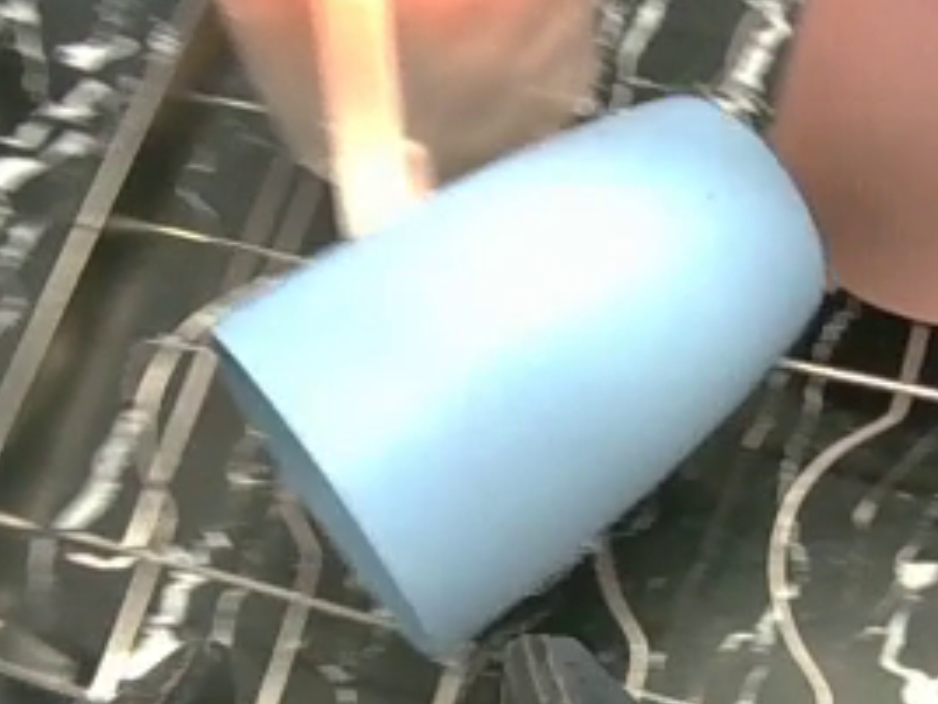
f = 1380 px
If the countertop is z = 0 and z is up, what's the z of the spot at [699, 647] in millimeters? 0 millimeters
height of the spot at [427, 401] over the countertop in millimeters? 126 millimeters
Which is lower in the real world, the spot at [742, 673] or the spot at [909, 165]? The spot at [742, 673]
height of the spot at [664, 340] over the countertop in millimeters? 107 millimeters
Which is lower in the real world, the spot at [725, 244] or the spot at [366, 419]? The spot at [725, 244]
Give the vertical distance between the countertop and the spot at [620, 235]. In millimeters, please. 116 millimeters
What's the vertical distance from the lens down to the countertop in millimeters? 328 millimeters
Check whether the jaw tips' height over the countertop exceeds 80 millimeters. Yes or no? Yes
